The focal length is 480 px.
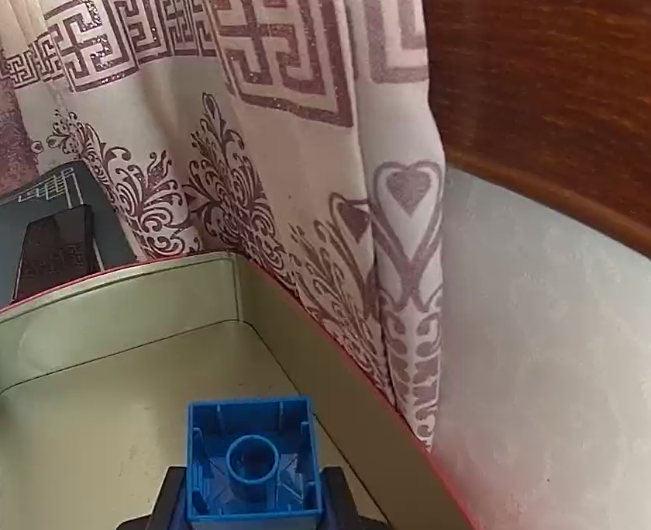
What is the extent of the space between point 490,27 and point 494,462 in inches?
5.27

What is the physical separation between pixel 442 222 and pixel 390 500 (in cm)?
12.3

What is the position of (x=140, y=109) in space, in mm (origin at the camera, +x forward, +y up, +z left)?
(228, 85, 92)

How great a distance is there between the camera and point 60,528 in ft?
0.576

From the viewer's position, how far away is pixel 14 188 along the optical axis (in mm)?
598

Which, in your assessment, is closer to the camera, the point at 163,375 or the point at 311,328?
the point at 311,328

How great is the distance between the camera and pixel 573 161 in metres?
0.087

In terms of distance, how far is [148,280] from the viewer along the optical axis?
275mm

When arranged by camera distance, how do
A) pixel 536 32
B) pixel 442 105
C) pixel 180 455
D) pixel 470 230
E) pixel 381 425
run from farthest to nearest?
pixel 180 455, pixel 381 425, pixel 470 230, pixel 442 105, pixel 536 32

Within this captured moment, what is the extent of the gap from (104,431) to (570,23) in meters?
0.266

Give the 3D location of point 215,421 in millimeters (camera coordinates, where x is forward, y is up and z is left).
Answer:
(113, -39, 27)

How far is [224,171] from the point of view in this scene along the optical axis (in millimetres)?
255

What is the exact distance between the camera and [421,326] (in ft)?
0.461

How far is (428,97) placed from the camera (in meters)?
0.114

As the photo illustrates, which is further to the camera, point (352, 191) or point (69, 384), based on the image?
point (69, 384)

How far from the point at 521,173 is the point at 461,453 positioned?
0.359ft

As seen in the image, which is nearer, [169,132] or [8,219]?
[169,132]

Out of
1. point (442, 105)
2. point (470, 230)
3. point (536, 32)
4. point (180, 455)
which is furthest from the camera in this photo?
point (180, 455)

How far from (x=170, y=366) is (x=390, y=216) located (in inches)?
7.90

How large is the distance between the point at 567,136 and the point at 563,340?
5.4 cm

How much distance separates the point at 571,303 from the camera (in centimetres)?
10.9

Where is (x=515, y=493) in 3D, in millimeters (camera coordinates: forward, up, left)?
(142, -74, -69)

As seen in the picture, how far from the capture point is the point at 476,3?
9.0 centimetres
